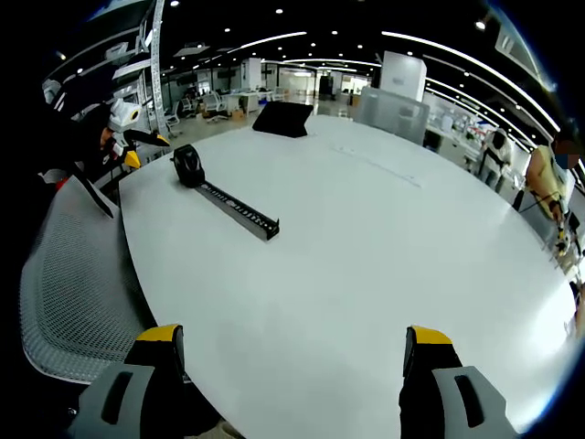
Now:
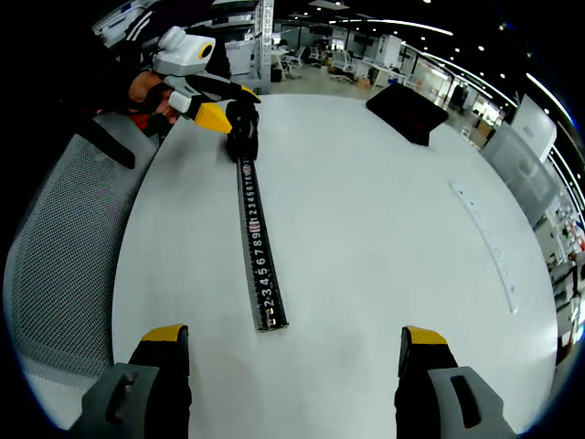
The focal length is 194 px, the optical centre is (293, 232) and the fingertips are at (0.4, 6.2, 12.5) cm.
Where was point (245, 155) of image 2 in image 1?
[197, 181]
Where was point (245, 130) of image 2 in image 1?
[193, 163]
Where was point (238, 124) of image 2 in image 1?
[187, 161]
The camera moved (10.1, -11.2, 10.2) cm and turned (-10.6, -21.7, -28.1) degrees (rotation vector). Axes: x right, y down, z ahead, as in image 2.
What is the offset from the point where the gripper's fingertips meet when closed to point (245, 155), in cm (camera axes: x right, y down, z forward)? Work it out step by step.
Same point in image 1: (197, 181)
Lens distortion: large, but it mostly cancels out here
Without the rotation = (197, 181) rotated by (10.6, 21.7, 28.1) degrees = (313, 124)
Disparity in x = 313 - 245 = 68 px
Pixels from centre = 313 - 293 = 20 px
Depth = (focal length · move right - pixels from centre · move ahead) / disparity = (194 · 10.1 - 20 · 10.2) / 68 = (1959.4 - 204) / 68 = 1755.4 / 68 = 25.8 cm
Right of the camera ≈ -7.0 cm
Down from the camera ≈ -11.3 cm
From the fingertips = (right, down, depth) - fingertips = (-7.0, -11.3, 25.8) - (0.4, 6.2, 12.5) = (-7.4, -17.5, 13.3) cm
If I closed now, would that point be between the fingertips? no
